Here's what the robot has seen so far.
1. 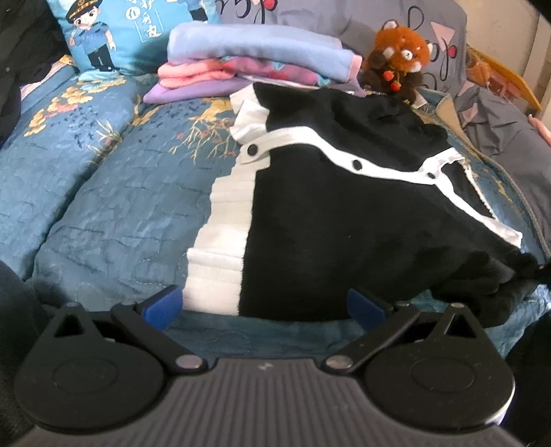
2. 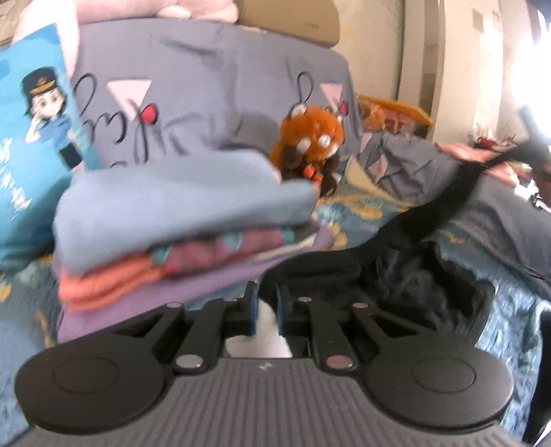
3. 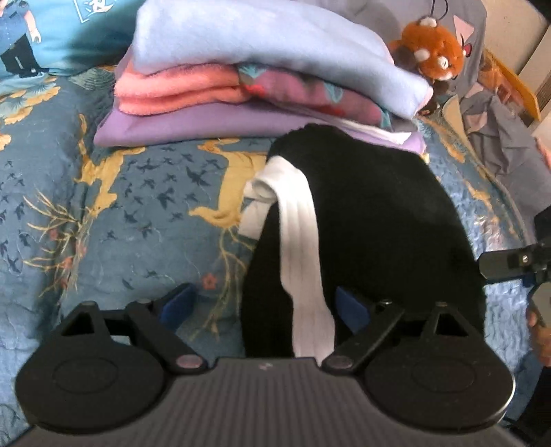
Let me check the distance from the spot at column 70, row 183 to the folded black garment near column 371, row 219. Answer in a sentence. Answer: As the crow flies, the spot at column 70, row 183 to the folded black garment near column 371, row 219 is 283 mm.
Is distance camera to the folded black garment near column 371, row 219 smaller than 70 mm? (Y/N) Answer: N.
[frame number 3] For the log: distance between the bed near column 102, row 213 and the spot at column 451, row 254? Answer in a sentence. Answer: The bed near column 102, row 213 and the spot at column 451, row 254 are 277 mm apart.
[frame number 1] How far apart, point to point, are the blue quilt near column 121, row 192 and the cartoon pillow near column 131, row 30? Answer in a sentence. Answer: The straight-line distance between the blue quilt near column 121, row 192 and the cartoon pillow near column 131, row 30 is 447 mm.
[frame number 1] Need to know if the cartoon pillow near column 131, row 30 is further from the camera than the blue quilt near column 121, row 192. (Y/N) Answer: Y.
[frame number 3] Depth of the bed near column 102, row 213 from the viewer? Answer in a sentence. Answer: By my estimate, the bed near column 102, row 213 is 180 mm from the camera.
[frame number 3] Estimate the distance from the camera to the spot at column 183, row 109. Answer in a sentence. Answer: From where the picture was taken, the spot at column 183, row 109 is about 212 mm away.
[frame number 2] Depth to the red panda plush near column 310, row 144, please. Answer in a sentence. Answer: The depth of the red panda plush near column 310, row 144 is 530 mm.
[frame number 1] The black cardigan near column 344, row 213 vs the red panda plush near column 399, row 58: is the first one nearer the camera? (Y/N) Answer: Y.
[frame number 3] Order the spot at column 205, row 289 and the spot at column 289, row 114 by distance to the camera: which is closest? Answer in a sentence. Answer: In the depth comparison of the spot at column 205, row 289 and the spot at column 289, row 114, the closer one is the spot at column 205, row 289.
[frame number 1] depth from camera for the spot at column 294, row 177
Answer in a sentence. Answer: The z-distance from the camera to the spot at column 294, row 177 is 201 mm.
